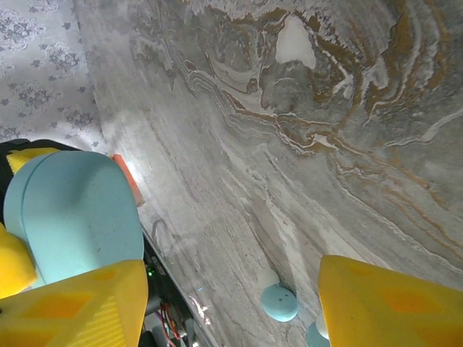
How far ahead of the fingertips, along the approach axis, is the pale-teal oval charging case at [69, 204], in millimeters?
12 millimeters
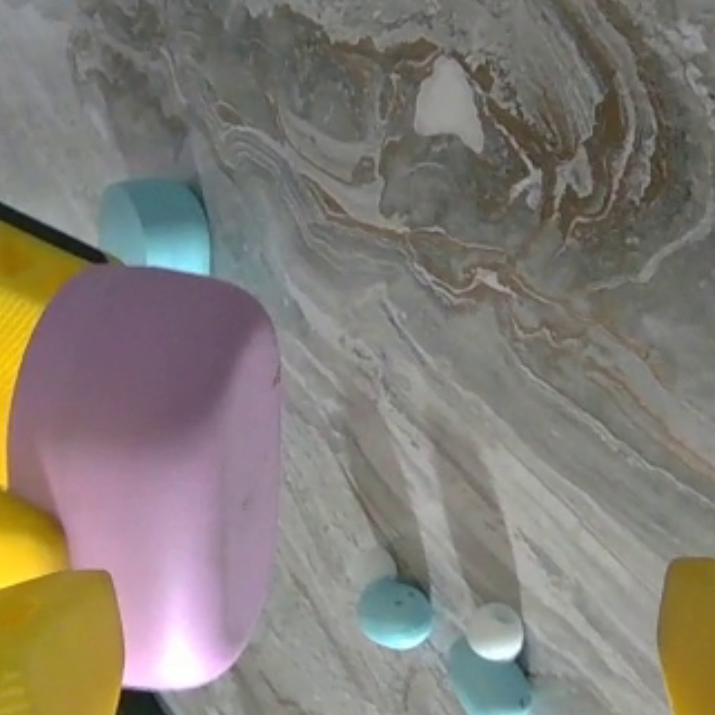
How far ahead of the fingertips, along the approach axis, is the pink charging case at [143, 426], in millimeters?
13 millimeters
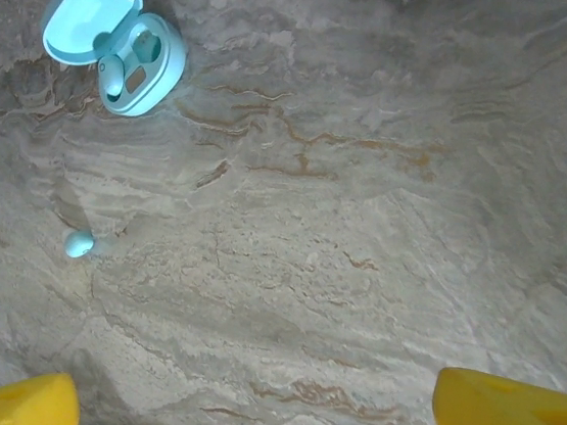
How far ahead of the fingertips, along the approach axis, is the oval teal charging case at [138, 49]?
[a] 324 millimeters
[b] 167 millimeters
b
